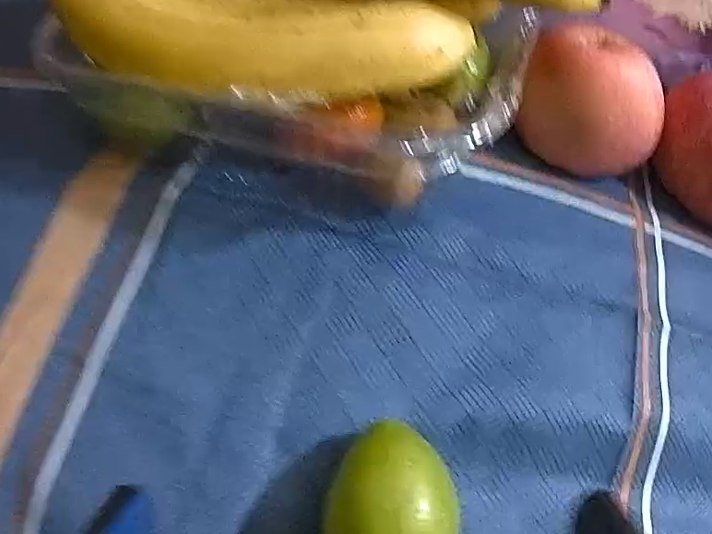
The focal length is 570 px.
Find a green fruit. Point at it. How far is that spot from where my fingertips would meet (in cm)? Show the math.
Where the fingertips would meet: pixel (356, 478), depth ≈ 13.1 cm
Green fruit: pixel (392, 513), depth ≈ 13.8 cm
Forward = object depth - fingertip depth = 13.8 - 13.1 = 0.7 cm
Right of the fingertips ≈ 0.9 cm
Down from the fingertips ≈ 1.1 cm
Total distance = √(forward² + right² + down²) = √(0.7² + 0.9² + 1.1²) = 1.6 cm
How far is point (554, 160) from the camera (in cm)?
22.9
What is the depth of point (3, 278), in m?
0.19
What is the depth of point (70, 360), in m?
0.18
